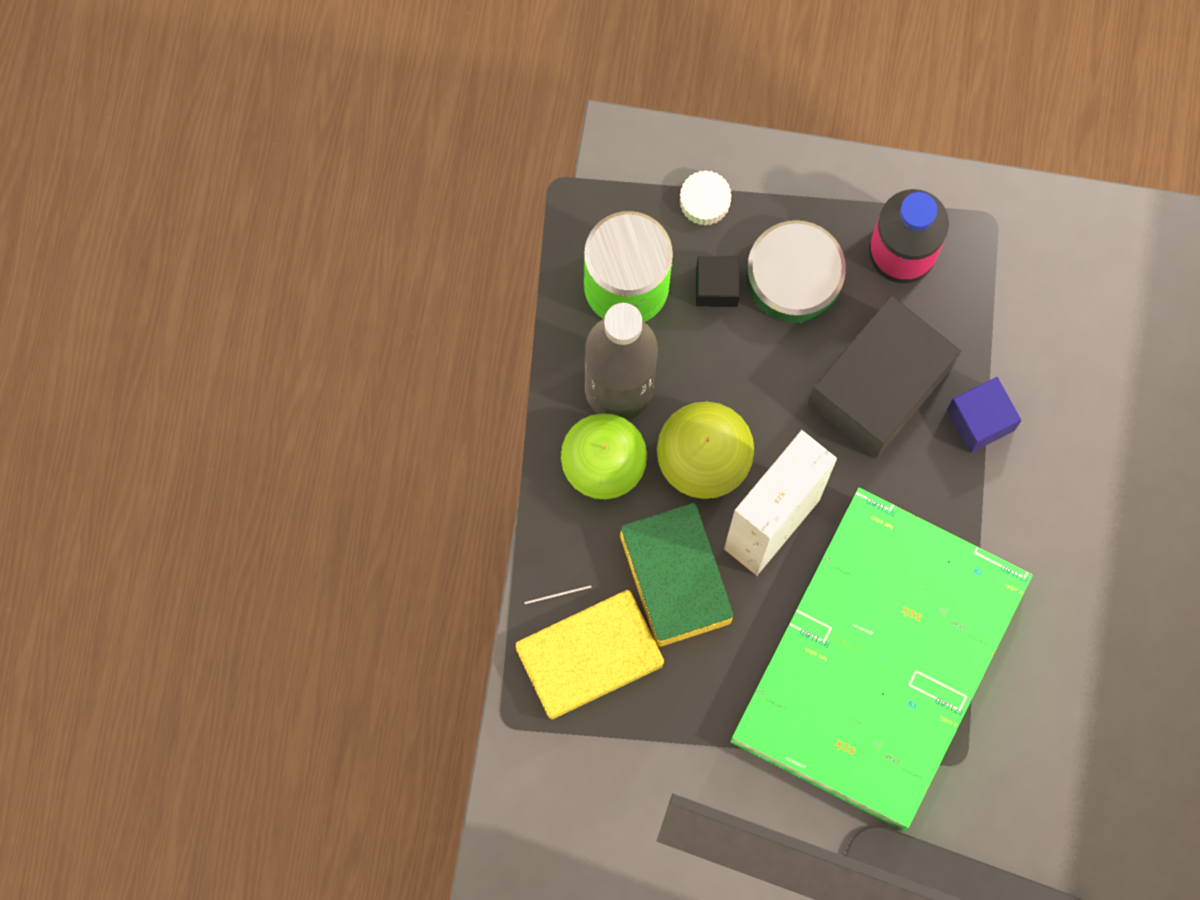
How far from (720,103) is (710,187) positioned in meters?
0.97

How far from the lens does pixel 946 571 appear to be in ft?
8.41

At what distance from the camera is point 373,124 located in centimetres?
359.4

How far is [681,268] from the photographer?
2653mm

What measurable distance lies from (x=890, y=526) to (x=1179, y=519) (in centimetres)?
25.7

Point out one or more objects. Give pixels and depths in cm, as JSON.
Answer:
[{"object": "cap", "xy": [705, 198], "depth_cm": 264.7}, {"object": "book", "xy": [881, 659], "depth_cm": 254.8}]

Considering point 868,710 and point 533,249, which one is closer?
point 868,710

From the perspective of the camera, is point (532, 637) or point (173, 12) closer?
point (532, 637)

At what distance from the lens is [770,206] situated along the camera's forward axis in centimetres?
266.6

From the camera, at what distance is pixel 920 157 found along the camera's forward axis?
8.786 ft

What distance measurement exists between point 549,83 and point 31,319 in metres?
0.67

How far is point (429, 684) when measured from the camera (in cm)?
345.5

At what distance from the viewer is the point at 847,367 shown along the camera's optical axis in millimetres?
2572

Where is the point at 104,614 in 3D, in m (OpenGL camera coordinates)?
(-0.569, -0.189, -3.469)

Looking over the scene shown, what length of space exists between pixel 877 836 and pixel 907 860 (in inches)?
1.26

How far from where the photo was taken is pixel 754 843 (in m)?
2.15

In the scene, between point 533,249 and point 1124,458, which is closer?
point 1124,458

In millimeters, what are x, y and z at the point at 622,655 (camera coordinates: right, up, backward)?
(19, -174, -2554)
